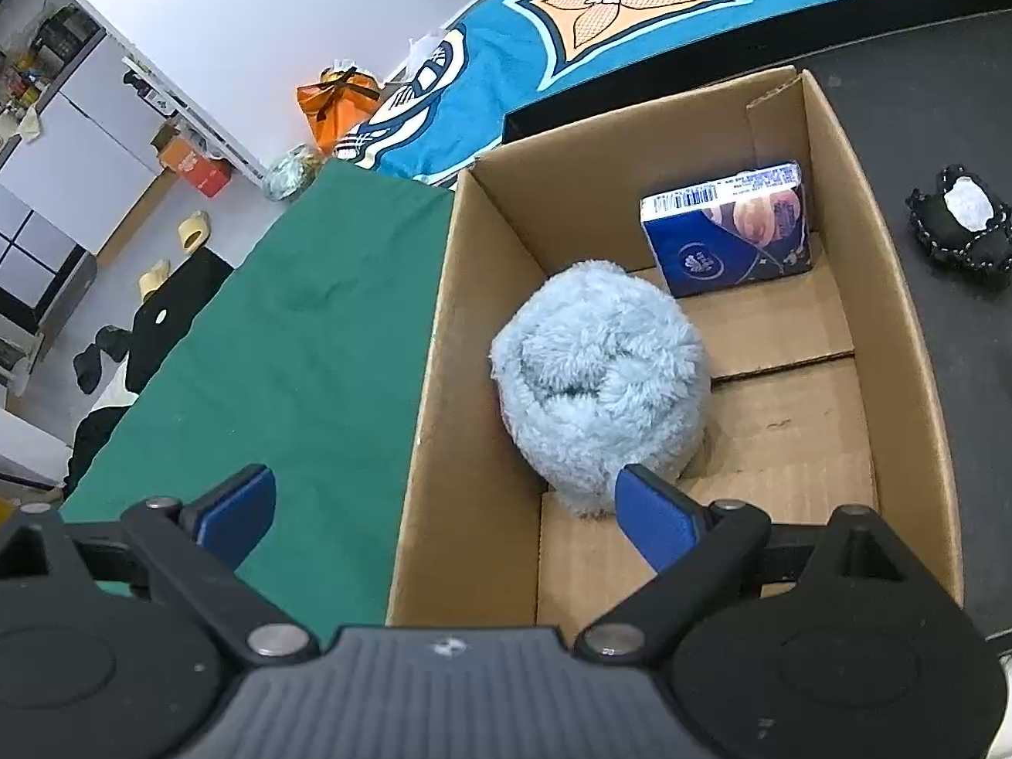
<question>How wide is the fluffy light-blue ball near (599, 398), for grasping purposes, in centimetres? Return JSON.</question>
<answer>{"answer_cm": 7.0}</answer>
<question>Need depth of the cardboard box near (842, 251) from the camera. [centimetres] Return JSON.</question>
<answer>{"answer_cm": 17.2}</answer>
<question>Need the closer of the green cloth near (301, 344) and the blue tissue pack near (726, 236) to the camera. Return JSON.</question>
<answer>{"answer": "blue tissue pack"}</answer>
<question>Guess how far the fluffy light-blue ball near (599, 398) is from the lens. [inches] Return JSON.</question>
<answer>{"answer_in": 7.1}</answer>
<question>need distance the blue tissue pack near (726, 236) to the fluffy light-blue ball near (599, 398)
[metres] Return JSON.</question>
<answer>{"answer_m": 0.087}</answer>
